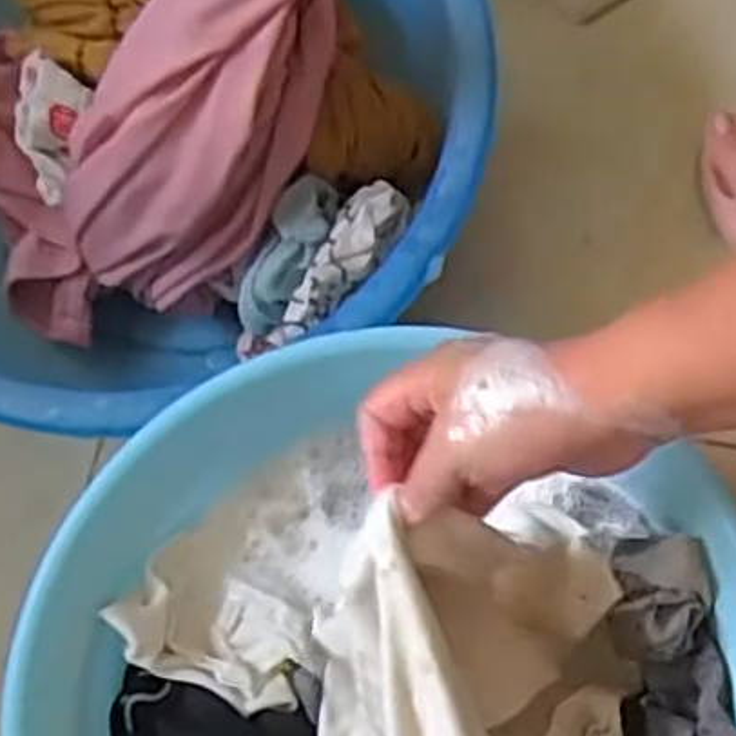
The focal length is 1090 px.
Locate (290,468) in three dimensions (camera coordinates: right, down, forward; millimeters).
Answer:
(-39, 52, 566)

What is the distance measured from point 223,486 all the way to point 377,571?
155 mm

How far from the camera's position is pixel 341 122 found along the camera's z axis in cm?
58.7

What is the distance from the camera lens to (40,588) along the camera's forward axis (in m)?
0.505

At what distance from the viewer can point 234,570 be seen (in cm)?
56.0

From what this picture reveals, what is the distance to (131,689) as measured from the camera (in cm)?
54.4

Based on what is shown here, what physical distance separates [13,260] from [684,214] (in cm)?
39.8

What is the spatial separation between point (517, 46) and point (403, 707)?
45.8 cm

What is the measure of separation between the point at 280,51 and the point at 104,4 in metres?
0.147

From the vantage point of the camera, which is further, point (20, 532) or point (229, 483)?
point (20, 532)

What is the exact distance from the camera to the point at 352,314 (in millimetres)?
542

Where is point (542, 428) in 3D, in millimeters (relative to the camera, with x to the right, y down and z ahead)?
(60, 21, 372)

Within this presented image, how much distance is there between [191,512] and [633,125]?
375 mm

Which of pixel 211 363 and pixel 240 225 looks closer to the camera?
pixel 240 225

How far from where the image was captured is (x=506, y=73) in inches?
28.47

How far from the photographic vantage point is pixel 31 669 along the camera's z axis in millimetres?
495

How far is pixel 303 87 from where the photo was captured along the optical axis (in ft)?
1.835

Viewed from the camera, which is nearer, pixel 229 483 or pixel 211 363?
pixel 229 483

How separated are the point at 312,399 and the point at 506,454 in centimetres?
18.5

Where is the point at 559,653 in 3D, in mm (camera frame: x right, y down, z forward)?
(89, 134, 495)

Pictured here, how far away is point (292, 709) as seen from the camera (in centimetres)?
52.6
